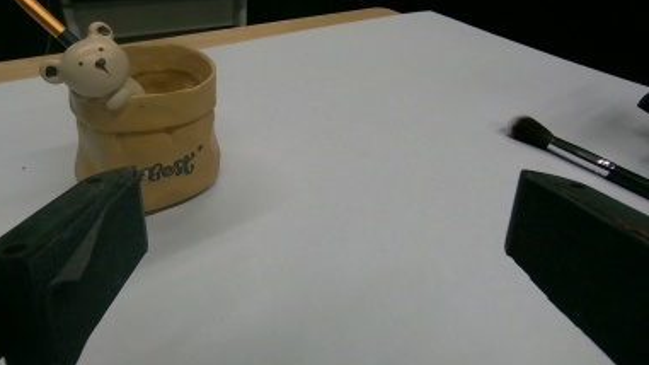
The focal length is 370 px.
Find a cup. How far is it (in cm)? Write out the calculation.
Position in the image: (150, 128)
Opposite edges: (77, 134), (215, 85)
Size in pixels = sqrt((215 - 77)^2 + (134 - 85)^2) = 146 px
Physical size: about 7.5 cm
Depth = focal length * physical size / size in pixels = 370 * 7.5 / 146 = 19.0 cm
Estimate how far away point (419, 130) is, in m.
0.324
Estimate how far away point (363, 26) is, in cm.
54.4
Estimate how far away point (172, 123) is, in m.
0.189
